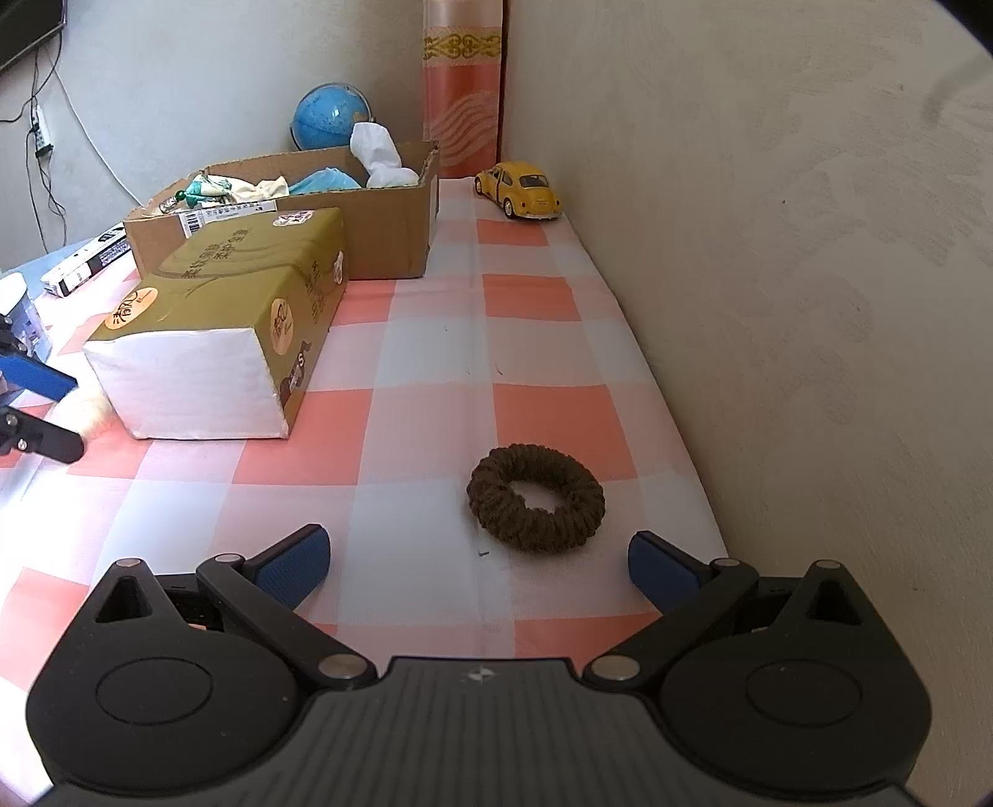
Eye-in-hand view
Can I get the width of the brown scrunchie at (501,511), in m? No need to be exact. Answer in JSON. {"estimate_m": 0.05}
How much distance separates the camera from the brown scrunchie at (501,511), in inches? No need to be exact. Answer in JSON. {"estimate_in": 6}
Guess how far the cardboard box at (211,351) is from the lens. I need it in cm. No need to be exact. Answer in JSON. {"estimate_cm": 15}
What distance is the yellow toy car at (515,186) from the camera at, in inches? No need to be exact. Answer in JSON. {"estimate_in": 14}
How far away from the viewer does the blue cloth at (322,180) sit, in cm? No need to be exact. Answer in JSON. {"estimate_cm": 29}
